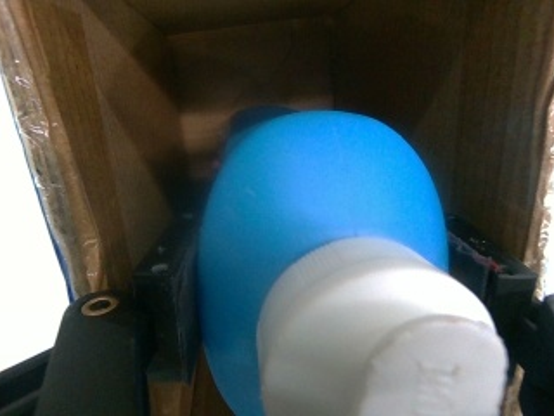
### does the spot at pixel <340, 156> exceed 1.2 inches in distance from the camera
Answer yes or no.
yes

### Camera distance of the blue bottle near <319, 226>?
2.7 inches

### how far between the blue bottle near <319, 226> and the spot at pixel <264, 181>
0.6 inches

